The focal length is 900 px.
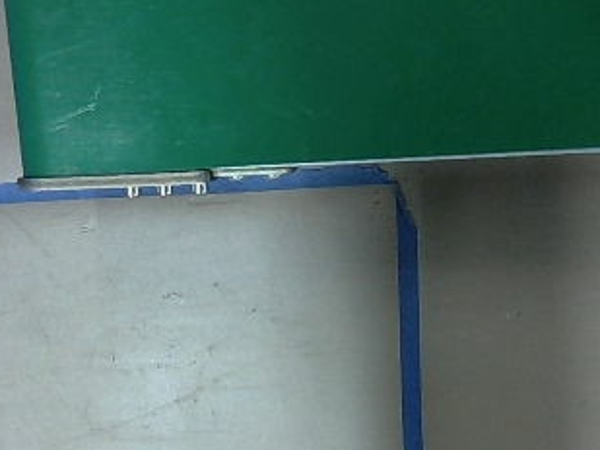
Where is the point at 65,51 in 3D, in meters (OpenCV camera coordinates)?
(-0.094, -0.069, 0.371)

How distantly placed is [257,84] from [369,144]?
0.051m

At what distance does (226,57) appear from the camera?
36.8 centimetres

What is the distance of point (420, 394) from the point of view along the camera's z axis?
0.453 m

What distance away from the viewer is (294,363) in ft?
1.489

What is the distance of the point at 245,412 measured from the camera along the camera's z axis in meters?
0.458

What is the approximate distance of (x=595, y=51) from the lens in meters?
0.361

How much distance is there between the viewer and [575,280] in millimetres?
444

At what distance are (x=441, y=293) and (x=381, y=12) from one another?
0.150 metres

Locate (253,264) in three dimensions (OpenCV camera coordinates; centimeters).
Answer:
(-2.3, 2.0, 44.9)

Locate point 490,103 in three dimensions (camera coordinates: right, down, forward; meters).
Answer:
(0.077, -0.049, 0.365)

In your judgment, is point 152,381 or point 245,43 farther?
point 152,381

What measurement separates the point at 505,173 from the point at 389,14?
0.115 m

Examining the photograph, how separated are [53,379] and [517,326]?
0.237 metres

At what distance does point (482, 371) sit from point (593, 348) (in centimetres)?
5.7

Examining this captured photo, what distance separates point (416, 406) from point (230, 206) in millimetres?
139

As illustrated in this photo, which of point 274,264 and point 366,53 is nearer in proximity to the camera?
point 366,53

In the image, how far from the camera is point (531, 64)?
1.191 ft

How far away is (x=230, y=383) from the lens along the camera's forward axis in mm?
456

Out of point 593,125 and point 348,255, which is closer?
point 593,125

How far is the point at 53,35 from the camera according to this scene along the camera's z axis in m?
0.370
